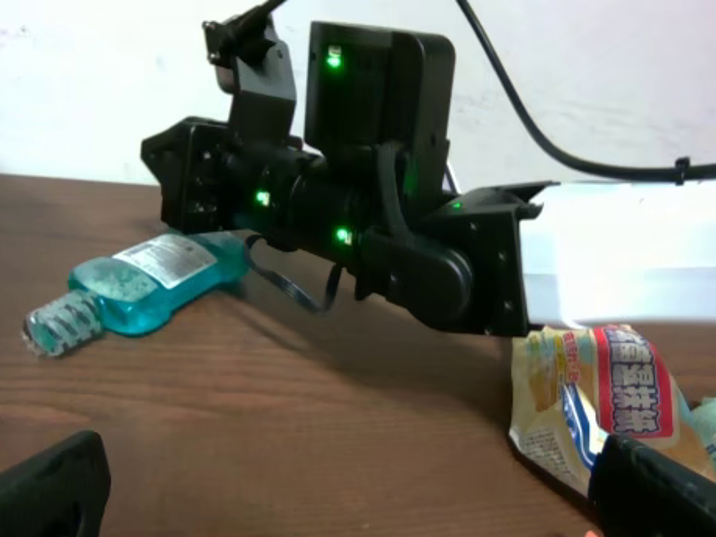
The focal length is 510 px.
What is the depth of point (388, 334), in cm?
42.3
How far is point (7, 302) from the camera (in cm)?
37.0
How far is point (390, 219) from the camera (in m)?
0.244
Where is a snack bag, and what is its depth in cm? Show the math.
Location: (560, 415)
Edge pixels: (512, 418), (682, 397)
Size in pixels = sqrt((682 - 512)^2 + (418 - 397)^2) = 171 px
Real size: about 10.4 cm
Distance = focal length * real size / size in pixels = 510 * 10.4 / 171 = 31.0 cm
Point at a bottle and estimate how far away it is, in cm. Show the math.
Location: (133, 287)
Edge pixels: (24, 330), (243, 252)
Size in pixels = sqrt((243 - 24)^2 + (330 - 252)^2) = 232 px
Real size: about 17.0 cm
Distance = focal length * real size / size in pixels = 510 * 17.0 / 232 = 37.4 cm
